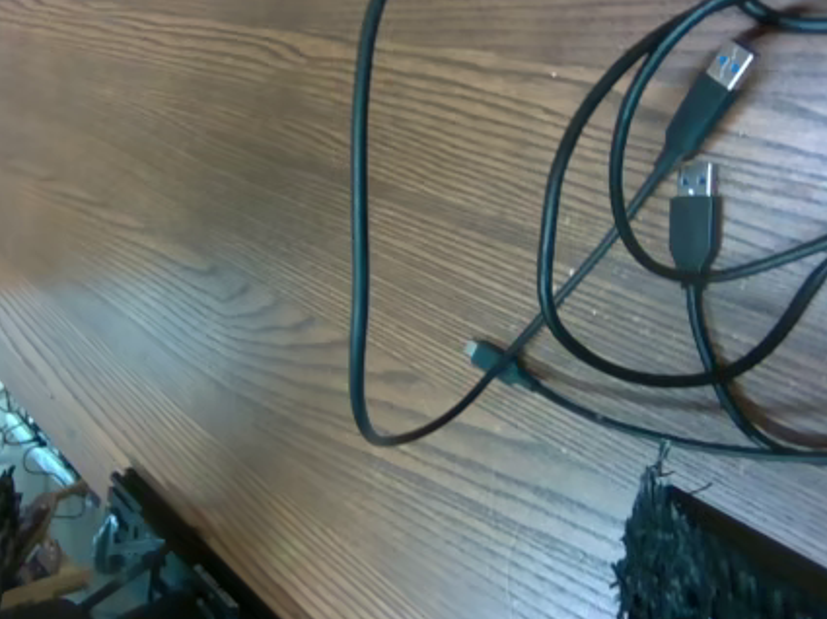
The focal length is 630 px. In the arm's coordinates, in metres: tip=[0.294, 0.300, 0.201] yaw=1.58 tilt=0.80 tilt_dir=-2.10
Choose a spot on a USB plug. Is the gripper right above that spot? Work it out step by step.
USB plug: at (695, 203)
Going straight down, the gripper lands at: (672, 350)
Offset right in the picture: about 0.009 m
Offset up in the picture: about 0.058 m
Picture right, in the arm's axes = (cos(yaw), sin(yaw)) = (cos(1.58), sin(1.58)) = (-0.009, 1.000)
Picture up, in the arm's axes = (-sin(yaw), cos(yaw)) = (-1.000, -0.009)
Move = offset right * picture right + offset up * picture up = 0.009 * (-0.009, 1.000) + 0.058 * (-1.000, -0.009) = (-0.058, 0.008) m
New position = tip + move = (0.294, 0.300) + (-0.058, 0.008) = (0.236, 0.308) m
Length of the move = sqrt((-0.058)^2 + 0.008^2) = 0.059 m
Lined up (within 0.02 m)? 0.059 >= 0.02, so no
